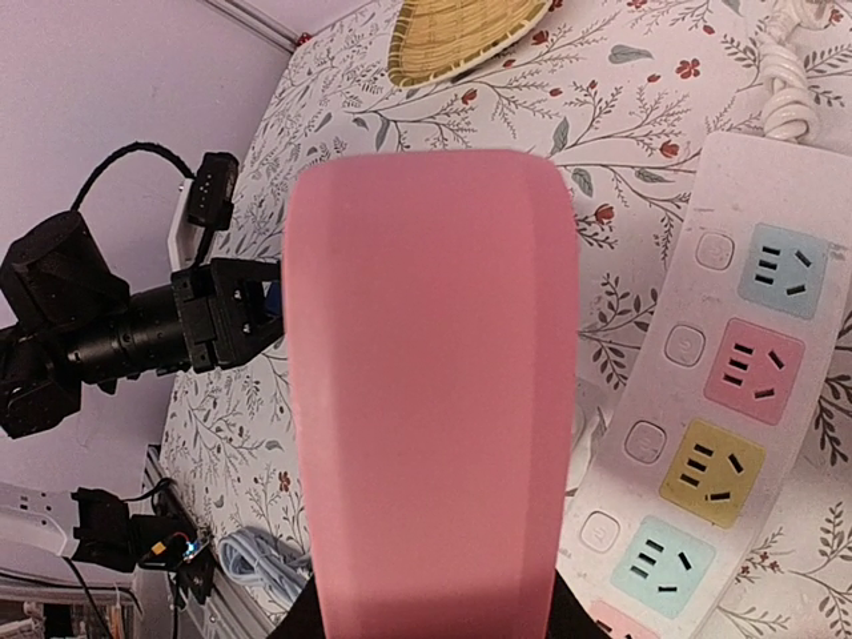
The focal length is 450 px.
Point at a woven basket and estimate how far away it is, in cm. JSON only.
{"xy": [442, 36], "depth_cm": 35.8}
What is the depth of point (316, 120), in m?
0.497
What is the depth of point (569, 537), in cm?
17.1
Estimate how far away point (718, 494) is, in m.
0.137
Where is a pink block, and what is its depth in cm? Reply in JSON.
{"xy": [430, 262], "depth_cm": 4.4}
